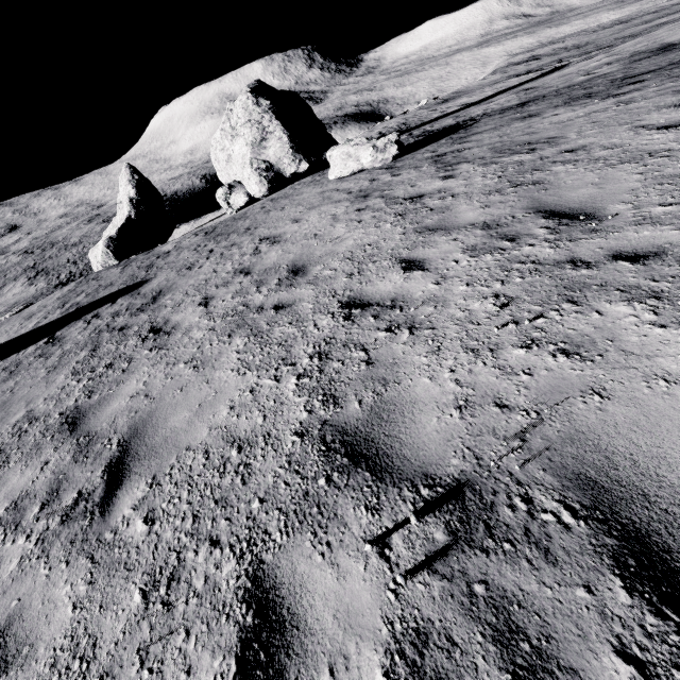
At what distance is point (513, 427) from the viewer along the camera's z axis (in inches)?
88.0

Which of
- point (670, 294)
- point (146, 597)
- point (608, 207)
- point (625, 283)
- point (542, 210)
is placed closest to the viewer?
point (146, 597)

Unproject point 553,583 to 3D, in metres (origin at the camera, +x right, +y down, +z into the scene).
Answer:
(0.98, 1.12, 1.56)

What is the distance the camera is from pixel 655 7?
186 feet

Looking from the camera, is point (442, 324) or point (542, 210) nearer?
point (442, 324)

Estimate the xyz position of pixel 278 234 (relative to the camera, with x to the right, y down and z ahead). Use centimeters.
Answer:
(-162, -281, 903)

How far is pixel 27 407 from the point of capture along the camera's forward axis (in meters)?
5.45

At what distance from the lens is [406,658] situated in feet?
5.02

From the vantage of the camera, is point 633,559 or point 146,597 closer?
point 633,559

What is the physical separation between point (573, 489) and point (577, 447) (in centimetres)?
27

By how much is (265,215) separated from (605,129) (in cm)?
985

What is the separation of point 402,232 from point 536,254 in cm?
250

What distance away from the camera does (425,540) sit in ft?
6.19

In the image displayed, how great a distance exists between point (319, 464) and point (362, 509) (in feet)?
1.67

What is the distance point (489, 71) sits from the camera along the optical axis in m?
73.5

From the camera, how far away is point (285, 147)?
1916cm

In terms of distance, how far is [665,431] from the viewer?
1892 mm

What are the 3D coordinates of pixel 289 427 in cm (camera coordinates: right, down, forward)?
(-44, 76, 296)

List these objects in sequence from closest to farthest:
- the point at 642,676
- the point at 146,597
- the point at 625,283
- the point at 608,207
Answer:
the point at 642,676 < the point at 146,597 < the point at 625,283 < the point at 608,207

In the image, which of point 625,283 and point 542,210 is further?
point 542,210

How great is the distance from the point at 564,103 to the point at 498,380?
1134 cm

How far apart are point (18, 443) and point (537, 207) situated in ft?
25.3

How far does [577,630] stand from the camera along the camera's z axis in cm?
142
